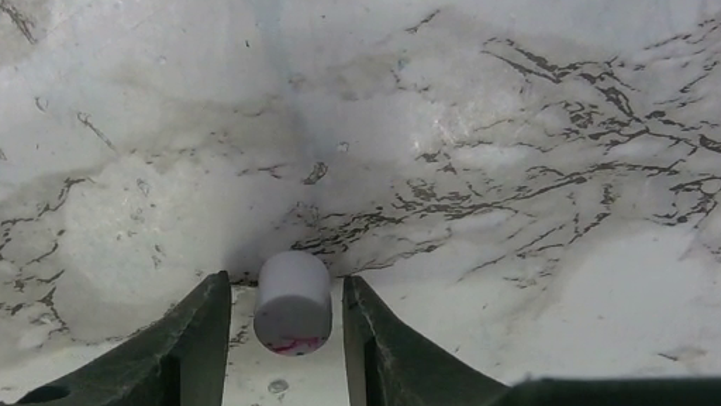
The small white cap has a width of 1.8 cm.
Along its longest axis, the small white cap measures 2.7 cm.
